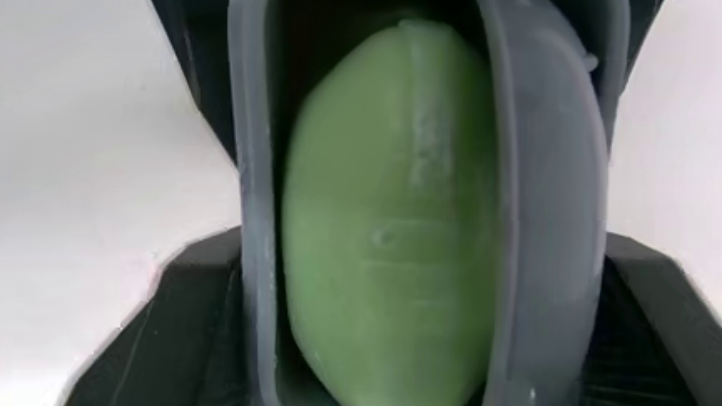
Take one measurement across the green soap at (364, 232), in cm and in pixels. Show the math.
Real size ≈ 2.2 cm
Edge pixels: (281, 234), (496, 229)
Apparent size = √((496 − 281)² + (234 − 229)²) = 215 px
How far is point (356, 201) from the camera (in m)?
0.06
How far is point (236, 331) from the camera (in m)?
0.07
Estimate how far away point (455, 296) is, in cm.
6.1
